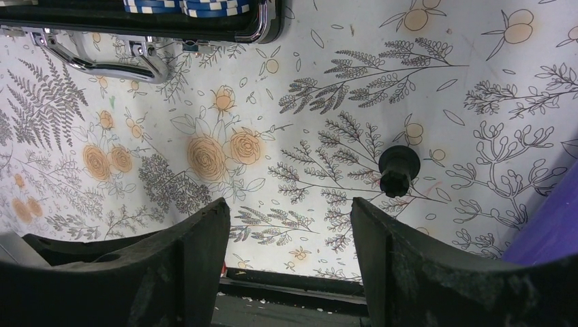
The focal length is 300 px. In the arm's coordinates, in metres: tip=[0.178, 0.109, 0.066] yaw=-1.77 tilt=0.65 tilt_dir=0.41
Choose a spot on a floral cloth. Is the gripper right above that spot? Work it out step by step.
Floral cloth: pixel (440, 76)
Going straight down, the gripper lands at: (328, 163)
Gap right in the picture: about 0.063 m
Gap up in the picture: about 0.059 m
Picture right, in the arm's axes = (cos(yaw), sin(yaw)) = (cos(-1.77), sin(-1.77)) = (-0.198, -0.980)
Picture up, in the arm's axes = (-sin(yaw), cos(yaw)) = (0.980, -0.198)
Move = gap right * picture right + gap up * picture up = 0.063 * (-0.198, -0.980) + 0.059 * (0.980, -0.198) = (0.045, -0.073) m
New position = tip + move = (0.178, 0.109) + (0.045, -0.073) = (0.223, 0.036) m
Length of the move = sqrt(0.045^2 + (-0.073)^2) = 0.086 m
Lined up (within 0.02 m)? 0.086 >= 0.02, so no
